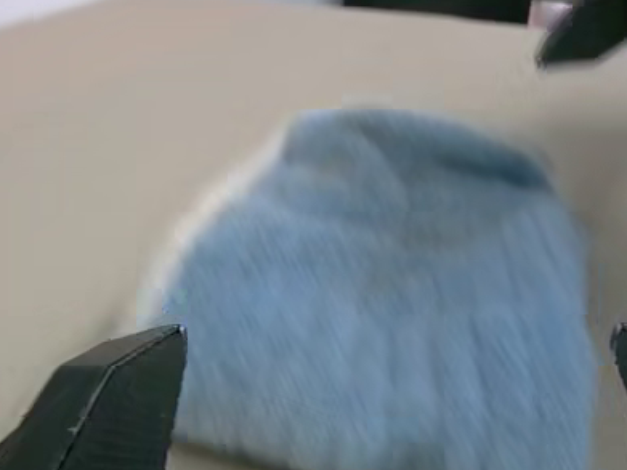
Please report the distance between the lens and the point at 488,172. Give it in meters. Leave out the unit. 0.250
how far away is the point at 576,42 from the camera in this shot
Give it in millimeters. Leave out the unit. 254
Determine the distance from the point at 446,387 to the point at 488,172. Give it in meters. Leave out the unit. 0.121
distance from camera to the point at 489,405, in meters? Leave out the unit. 0.149
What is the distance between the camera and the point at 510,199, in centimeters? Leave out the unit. 23.7
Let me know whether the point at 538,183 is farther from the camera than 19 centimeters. Yes.
